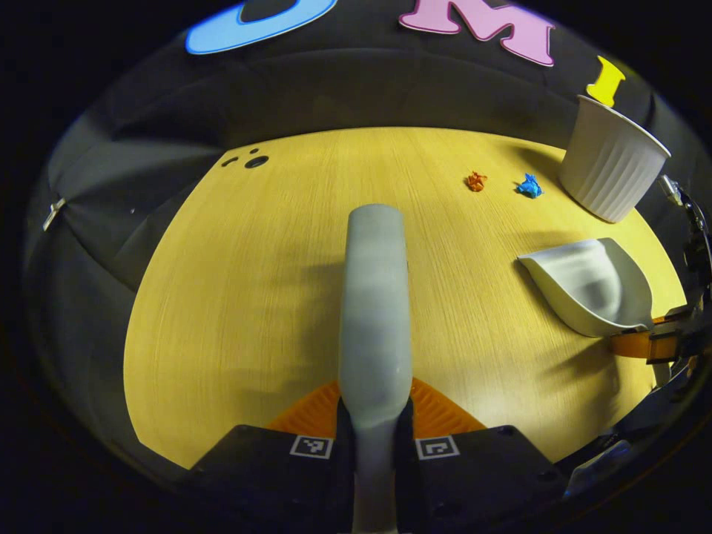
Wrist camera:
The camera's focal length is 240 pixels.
Estimate how far from the lens point <340, 437> is. Measure in inches.
2.9 inches.
dist point <340, 437> to point <347, 165> in inches?
16.3 inches.
What is the Euclidean distance between point <391, 309> and point <257, 216> in inches?
11.0 inches.
Is point <391, 309> less than 10 inches from the camera?
Yes.
